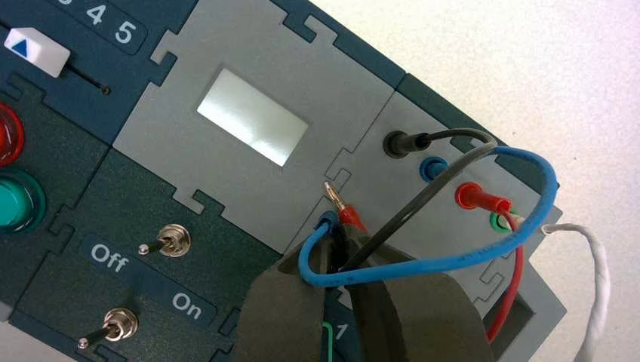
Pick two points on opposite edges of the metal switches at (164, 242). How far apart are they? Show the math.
Real size ≈ 1.5 cm
Opposite edges: (164, 255), (166, 225)
Size in pixels = √((166 − 164)² + (255 − 225)²) = 30 px
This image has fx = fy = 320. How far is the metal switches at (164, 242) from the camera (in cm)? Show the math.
Depth = focal length × real size ÷ size in pixels = 320 × 1.5 ÷ 30 = 16.0 cm
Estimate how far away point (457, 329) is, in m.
0.07
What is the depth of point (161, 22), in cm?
14.8
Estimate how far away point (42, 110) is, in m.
0.15
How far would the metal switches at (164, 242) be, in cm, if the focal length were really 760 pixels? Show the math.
Depth = focal length × real size ÷ size in pixels = 760 × 1.5 ÷ 30 = 38.0 cm
